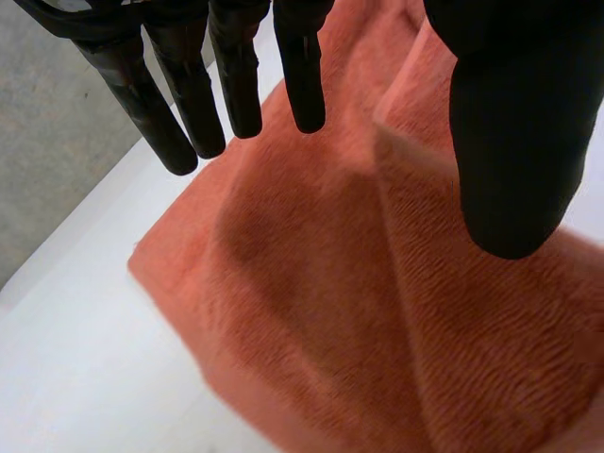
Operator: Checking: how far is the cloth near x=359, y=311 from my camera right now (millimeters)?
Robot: 157 millimeters from the camera.
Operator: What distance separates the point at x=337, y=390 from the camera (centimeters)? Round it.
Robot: It's 14 centimeters away.
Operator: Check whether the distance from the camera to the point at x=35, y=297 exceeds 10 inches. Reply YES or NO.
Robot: YES
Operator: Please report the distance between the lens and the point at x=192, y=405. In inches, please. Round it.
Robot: That's 7 inches.
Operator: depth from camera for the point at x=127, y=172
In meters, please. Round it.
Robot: About 0.54 meters from the camera.
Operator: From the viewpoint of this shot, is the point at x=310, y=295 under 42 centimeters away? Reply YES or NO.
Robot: YES
